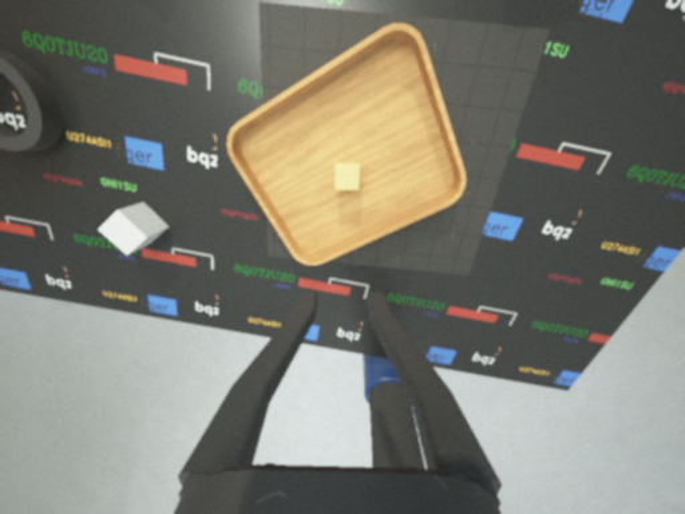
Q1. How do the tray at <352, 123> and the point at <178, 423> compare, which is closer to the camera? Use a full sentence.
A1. The nearer to the camera, of the tray at <352, 123> and the point at <178, 423>, is the tray at <352, 123>.

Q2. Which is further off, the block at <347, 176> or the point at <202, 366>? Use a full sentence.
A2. Out of the block at <347, 176> and the point at <202, 366>, the one further from the camera is the point at <202, 366>.

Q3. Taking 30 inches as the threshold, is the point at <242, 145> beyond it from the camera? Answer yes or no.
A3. no

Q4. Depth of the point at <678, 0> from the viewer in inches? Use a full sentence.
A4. By my estimate, the point at <678, 0> is 10.2 inches from the camera.

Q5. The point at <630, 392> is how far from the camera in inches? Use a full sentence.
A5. The distance between the lens and the point at <630, 392> is 65.8 inches.

